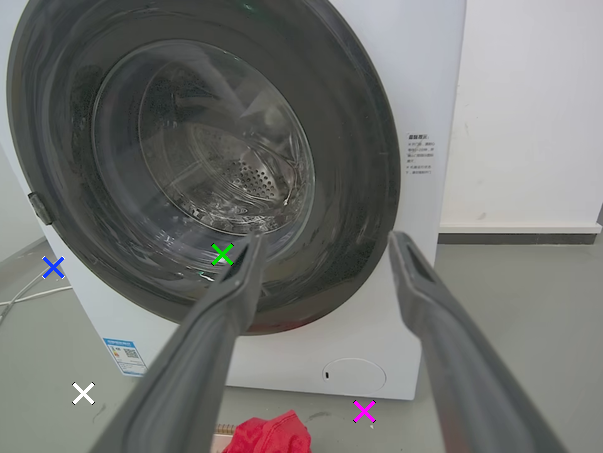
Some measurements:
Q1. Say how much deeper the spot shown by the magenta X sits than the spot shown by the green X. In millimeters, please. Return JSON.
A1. {"estimate_mm": 98}

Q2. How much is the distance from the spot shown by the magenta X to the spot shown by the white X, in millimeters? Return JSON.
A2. {"estimate_mm": 599}

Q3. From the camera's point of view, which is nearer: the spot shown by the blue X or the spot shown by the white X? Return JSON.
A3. {"estimate": "spot shown by the white X"}

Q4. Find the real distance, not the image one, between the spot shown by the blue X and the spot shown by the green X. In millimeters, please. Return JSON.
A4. {"estimate_mm": 1046}

